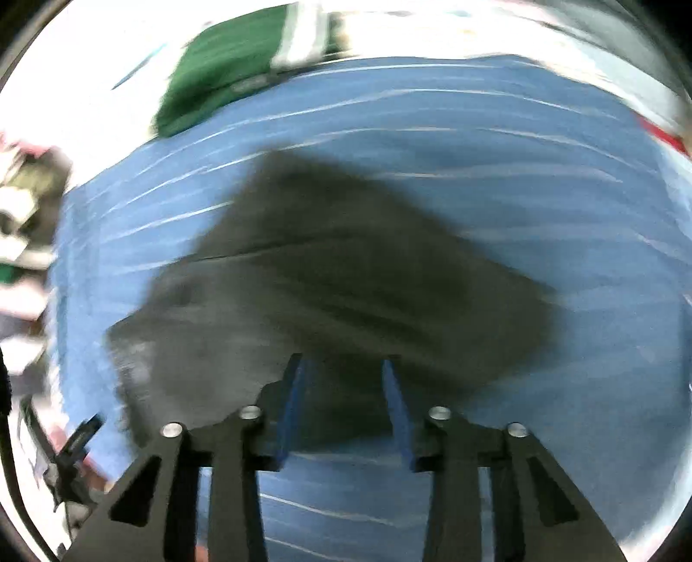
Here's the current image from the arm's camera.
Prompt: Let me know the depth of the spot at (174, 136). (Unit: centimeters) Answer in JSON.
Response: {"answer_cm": 36.8}

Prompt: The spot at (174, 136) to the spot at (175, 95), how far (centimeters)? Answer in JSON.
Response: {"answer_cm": 8.5}

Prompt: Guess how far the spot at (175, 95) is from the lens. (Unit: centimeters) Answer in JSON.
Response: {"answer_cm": 30.8}

